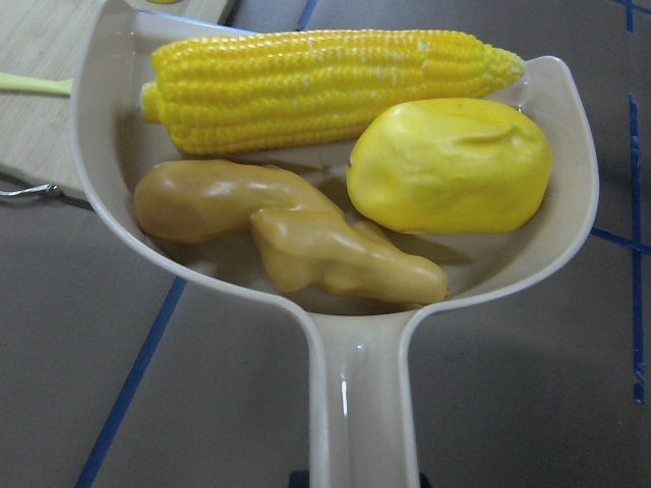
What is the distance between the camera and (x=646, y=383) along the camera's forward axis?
40.5cm

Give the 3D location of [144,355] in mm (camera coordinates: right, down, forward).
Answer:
(-132, 79, 345)

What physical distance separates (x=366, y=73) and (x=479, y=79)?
5.7cm

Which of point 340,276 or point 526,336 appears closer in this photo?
point 340,276

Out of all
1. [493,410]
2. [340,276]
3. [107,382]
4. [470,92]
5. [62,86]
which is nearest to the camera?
[340,276]

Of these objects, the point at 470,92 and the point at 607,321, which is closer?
the point at 470,92

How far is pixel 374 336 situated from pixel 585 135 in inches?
5.58

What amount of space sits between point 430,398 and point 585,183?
8.82 inches

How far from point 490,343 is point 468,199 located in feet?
0.786

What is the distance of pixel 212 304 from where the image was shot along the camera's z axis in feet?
1.213

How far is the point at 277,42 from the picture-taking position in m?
0.195

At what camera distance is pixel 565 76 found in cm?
22.1

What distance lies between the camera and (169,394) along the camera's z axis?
0.337m

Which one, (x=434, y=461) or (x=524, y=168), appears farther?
(x=434, y=461)

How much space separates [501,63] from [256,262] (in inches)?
5.77

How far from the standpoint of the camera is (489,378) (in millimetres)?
382

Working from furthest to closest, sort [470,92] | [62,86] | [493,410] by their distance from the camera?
1. [62,86]
2. [493,410]
3. [470,92]

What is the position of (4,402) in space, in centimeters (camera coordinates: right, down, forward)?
(-21.7, 10.5, 31.8)

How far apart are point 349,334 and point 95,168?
0.115 meters

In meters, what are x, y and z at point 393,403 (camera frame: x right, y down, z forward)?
(0.019, 0.044, 0.133)

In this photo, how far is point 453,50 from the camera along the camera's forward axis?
8.14 inches

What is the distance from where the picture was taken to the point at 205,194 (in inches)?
7.18

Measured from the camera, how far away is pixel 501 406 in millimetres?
375
